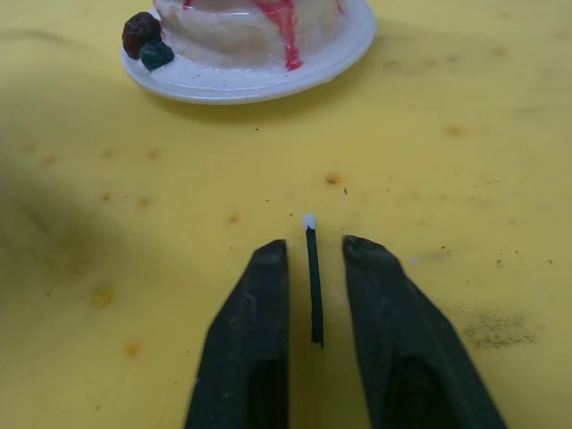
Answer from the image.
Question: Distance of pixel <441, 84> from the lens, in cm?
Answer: roughly 14.8 centimetres

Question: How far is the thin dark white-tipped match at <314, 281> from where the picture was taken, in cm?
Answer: roughly 9.6 centimetres

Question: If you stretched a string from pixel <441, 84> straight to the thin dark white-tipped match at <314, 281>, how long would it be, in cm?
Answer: roughly 10.8 centimetres

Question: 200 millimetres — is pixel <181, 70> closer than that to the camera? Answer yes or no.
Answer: yes

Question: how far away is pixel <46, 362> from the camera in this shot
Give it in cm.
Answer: roughly 9.0 centimetres

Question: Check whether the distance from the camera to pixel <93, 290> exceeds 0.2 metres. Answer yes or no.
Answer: no

